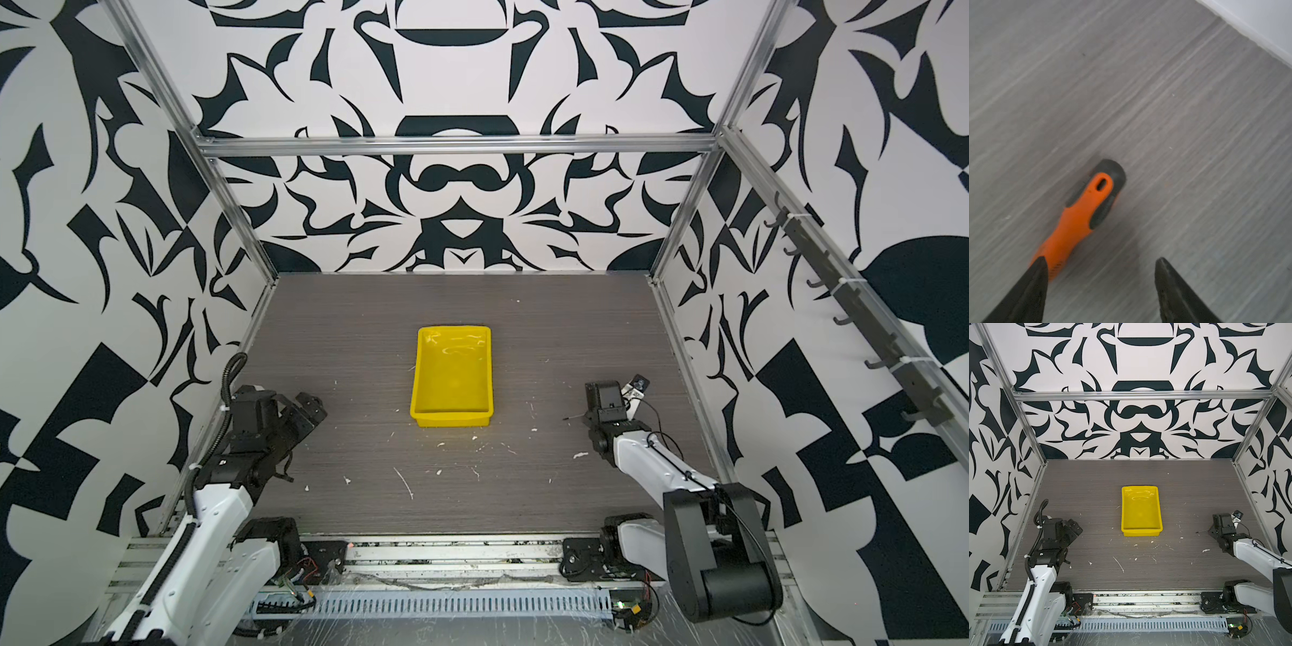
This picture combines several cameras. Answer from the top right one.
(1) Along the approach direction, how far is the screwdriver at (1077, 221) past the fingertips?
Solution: 2.0 cm
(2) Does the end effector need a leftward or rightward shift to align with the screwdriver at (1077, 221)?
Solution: Left
